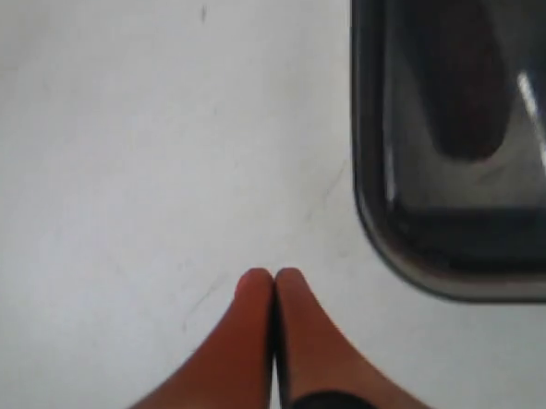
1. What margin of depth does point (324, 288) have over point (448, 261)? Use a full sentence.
The difference in camera distance, point (324, 288) minus point (448, 261), is 7.1 cm.
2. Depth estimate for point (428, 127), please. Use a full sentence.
Point (428, 127) is at a depth of 22.8 cm.
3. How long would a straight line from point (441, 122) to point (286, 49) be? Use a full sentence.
A straight line from point (441, 122) to point (286, 49) would be 8.6 cm long.
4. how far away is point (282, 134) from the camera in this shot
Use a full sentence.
From where the picture was taken, point (282, 134) is about 23.7 cm away.
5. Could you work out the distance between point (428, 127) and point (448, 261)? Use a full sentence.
Point (428, 127) and point (448, 261) are 8.2 cm apart.
